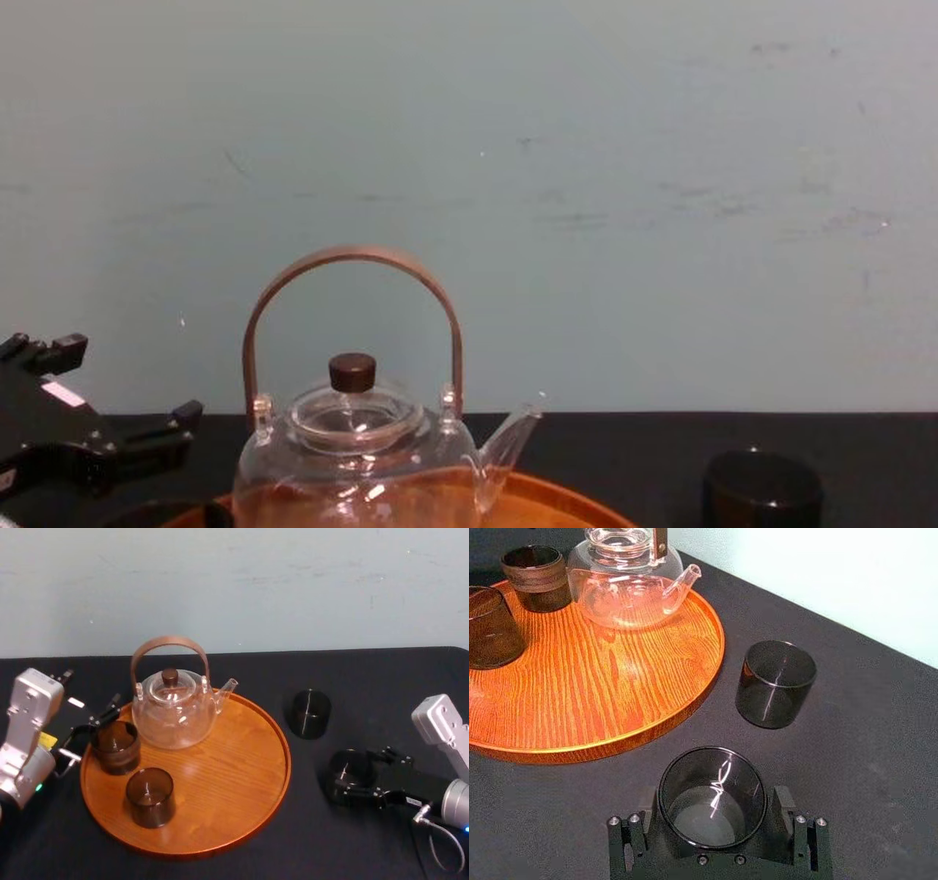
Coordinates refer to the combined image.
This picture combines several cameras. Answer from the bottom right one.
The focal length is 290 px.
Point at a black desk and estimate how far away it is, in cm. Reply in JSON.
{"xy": [850, 771], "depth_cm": 25.3}
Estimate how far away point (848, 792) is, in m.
0.240
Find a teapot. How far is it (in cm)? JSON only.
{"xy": [626, 583], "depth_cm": 31.6}
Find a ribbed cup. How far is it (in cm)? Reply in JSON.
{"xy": [537, 576], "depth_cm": 33.7}
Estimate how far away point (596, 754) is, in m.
0.238
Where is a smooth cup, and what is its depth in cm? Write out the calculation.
Position in the image: (491, 627)
Edge pixels: (497, 589), (497, 668)
Apparent size = 668 - 589 = 79 px
Real size ≈ 7.9 cm
Depth = focal length · real size / apparent size = 290 · 7.9 / 79 = 29.0 cm
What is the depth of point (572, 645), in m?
0.334
